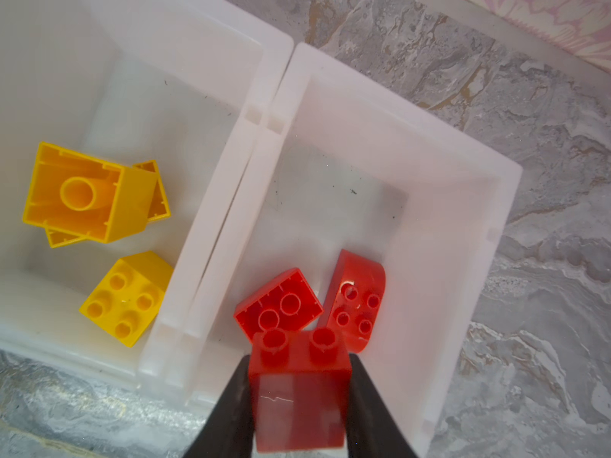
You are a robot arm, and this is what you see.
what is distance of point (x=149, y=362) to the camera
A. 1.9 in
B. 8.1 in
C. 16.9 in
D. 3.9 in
D.
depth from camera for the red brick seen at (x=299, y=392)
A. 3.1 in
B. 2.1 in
A.
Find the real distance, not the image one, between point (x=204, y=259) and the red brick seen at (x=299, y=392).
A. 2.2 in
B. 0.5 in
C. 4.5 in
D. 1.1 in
A.
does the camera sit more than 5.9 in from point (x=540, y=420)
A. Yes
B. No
A.
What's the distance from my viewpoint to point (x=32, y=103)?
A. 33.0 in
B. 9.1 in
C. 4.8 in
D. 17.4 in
C.
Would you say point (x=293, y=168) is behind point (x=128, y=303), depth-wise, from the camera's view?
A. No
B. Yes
B.
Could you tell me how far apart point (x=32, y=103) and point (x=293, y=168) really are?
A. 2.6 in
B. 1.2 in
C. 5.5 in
C.
